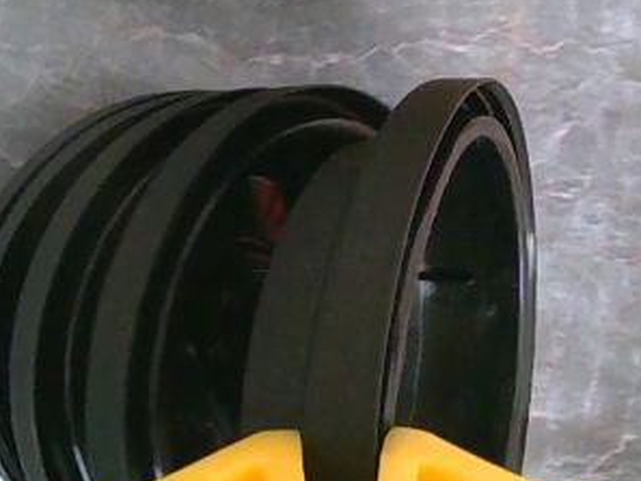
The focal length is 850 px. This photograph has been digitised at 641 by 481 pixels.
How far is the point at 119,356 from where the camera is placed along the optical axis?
10.8cm

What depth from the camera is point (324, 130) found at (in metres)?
0.130

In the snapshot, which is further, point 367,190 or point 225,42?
point 225,42

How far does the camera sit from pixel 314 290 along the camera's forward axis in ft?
0.315

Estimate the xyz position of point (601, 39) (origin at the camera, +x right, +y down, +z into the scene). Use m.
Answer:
(0.086, -0.061, 0.254)

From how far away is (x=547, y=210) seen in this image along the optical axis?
0.829ft

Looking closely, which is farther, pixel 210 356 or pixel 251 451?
pixel 210 356

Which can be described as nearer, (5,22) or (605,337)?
(5,22)

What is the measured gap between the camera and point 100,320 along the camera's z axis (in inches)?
4.38

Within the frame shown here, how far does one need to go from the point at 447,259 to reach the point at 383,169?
66 mm

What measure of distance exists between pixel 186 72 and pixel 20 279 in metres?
0.066

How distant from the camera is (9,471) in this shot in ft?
0.470

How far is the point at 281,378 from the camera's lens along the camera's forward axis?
0.306ft

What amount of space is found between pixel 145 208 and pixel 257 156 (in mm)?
18

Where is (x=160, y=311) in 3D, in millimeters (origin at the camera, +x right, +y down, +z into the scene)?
(-20, 9, 109)

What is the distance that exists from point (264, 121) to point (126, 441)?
0.047 metres

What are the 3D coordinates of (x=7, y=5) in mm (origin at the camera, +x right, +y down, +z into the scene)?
(-61, -46, 163)

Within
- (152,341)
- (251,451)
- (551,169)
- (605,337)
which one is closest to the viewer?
(251,451)

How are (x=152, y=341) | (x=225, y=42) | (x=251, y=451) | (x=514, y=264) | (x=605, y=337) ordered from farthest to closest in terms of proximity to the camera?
1. (x=605, y=337)
2. (x=225, y=42)
3. (x=514, y=264)
4. (x=152, y=341)
5. (x=251, y=451)

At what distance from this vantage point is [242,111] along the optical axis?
4.74 inches

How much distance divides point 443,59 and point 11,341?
13.8cm

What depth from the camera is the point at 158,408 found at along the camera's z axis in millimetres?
110
